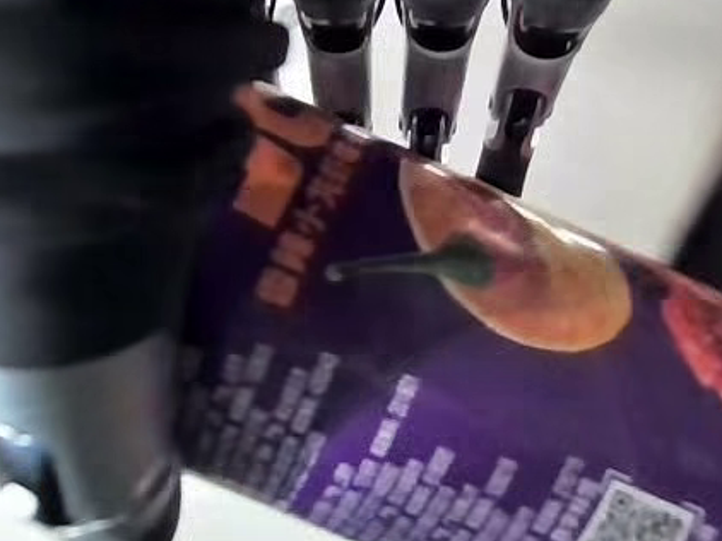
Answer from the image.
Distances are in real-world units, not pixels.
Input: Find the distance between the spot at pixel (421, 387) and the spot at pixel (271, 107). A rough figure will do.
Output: Around 58 mm.
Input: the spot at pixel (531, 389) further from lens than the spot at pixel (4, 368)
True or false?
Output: True.
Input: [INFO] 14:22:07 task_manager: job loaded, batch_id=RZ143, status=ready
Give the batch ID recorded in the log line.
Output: RZ143
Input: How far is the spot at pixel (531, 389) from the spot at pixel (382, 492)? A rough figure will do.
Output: Around 29 mm.
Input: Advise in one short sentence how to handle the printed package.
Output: Hold it with a gentle, even grip so that it isn't crushed or dented.
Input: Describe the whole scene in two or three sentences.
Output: A dark purple package with food pictures, blurry printed text and part of a QR code fills much of the view. Grey and black mechanical fingers come in from the top, and a large, blurry black and grey part covers the left side. The background is mostly a plain pale surface.
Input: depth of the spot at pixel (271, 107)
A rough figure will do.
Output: Around 97 mm.
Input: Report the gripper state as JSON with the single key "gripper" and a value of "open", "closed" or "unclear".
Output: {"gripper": "unclear"}
